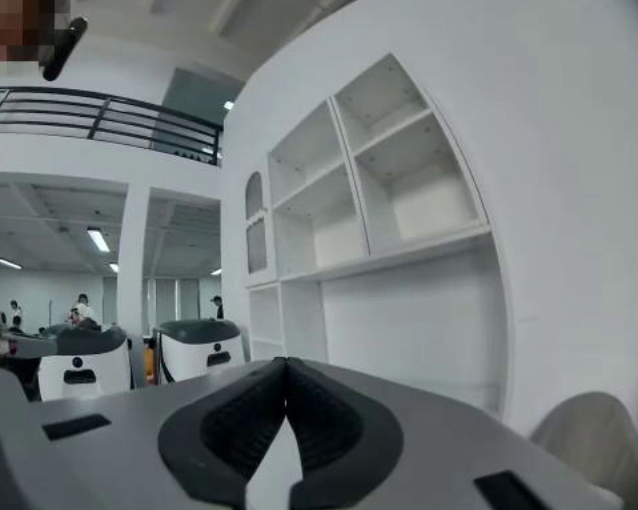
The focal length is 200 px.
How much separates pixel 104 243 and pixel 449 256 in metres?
4.122

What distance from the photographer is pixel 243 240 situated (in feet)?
3.364

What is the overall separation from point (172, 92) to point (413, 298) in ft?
15.559

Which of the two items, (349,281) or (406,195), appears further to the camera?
(349,281)

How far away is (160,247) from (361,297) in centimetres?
410.7

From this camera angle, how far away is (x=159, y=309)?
16.247 ft

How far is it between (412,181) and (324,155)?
495 millimetres

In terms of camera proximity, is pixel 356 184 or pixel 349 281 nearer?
pixel 356 184

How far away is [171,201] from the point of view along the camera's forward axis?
189.7cm

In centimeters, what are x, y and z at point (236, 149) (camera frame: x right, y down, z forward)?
(-85.1, -113.9, 188.7)

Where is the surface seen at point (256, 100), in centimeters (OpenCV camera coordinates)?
(-58.3, -158.3, 168.7)

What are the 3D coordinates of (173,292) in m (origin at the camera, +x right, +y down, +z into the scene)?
(-4.692, 1.228, 5.442)

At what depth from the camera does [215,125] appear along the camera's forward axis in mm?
2425

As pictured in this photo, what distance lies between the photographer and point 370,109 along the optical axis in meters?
0.743

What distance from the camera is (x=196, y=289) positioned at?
607.3cm

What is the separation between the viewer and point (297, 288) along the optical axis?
85.7 cm

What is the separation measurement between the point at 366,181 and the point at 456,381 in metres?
0.706

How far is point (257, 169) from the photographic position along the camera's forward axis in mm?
971

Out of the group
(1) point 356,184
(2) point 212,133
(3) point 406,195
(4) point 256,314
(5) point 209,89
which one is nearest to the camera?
(1) point 356,184

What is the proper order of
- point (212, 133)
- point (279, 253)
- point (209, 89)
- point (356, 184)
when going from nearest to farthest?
point (356, 184) < point (279, 253) < point (212, 133) < point (209, 89)

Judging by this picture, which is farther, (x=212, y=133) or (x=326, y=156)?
(x=212, y=133)

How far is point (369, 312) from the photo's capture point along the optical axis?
799 mm

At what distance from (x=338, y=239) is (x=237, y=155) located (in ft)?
5.323
